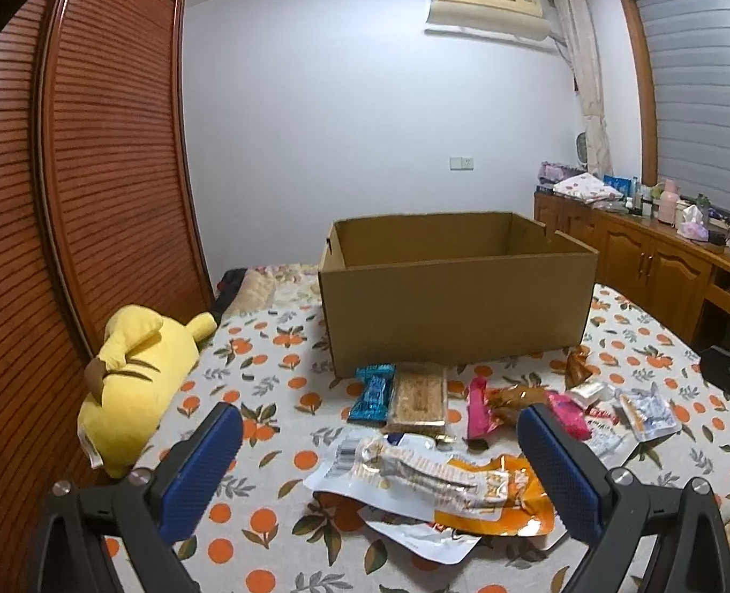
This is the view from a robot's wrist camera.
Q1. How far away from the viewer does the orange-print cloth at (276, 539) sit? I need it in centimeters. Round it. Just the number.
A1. 18

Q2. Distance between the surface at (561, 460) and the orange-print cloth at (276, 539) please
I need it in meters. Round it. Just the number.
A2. 0.20

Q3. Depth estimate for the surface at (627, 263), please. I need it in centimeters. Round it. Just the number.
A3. 129

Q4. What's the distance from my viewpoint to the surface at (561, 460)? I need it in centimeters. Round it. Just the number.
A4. 7

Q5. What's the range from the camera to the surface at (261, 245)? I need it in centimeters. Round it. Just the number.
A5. 223

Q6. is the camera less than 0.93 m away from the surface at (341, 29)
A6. no

